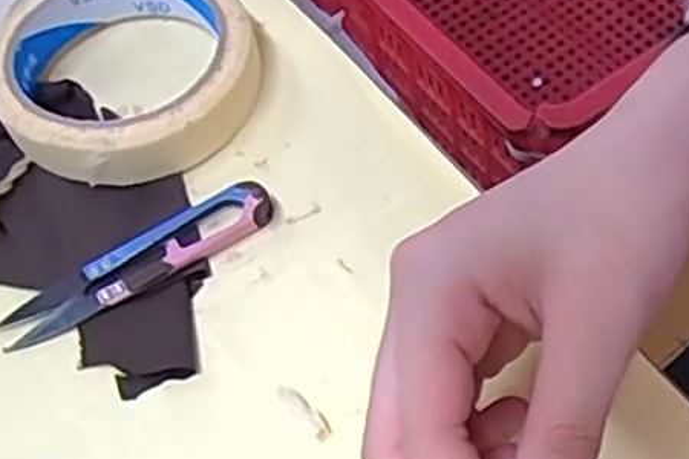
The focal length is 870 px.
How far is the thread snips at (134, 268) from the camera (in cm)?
30.9
